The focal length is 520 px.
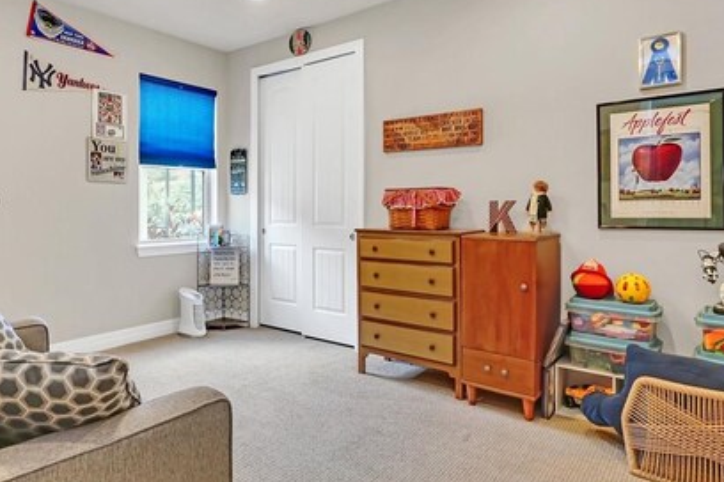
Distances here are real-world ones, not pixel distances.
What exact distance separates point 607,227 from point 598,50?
3.29 ft

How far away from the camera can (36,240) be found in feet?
10.9

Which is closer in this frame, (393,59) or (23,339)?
(23,339)

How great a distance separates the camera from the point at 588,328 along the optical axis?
296cm

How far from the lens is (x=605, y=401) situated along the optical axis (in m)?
2.60

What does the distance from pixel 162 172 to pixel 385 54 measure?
2138 mm

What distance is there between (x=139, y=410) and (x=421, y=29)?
3.31 m

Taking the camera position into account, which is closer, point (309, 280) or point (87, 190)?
point (87, 190)

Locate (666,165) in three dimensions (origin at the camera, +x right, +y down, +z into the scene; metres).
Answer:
(1.56, -0.41, 2.96)

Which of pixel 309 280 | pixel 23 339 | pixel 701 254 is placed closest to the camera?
pixel 23 339

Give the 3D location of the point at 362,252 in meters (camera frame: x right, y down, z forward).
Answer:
(-0.01, 0.07, 3.47)

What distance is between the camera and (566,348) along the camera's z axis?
3.11m

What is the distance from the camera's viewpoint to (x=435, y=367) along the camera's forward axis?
3247 millimetres

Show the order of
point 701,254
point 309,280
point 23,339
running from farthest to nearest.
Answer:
point 309,280
point 701,254
point 23,339

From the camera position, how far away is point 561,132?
3.24 metres

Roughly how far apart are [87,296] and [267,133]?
2065 mm

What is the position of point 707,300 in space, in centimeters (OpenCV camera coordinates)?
(170, 28, 293)

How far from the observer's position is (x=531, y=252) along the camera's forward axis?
9.40ft

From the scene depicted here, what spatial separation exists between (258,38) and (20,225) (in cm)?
252

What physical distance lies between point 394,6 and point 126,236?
2.73 metres

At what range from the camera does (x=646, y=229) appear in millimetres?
3049

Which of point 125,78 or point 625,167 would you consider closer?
point 625,167

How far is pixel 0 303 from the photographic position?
3.12 meters
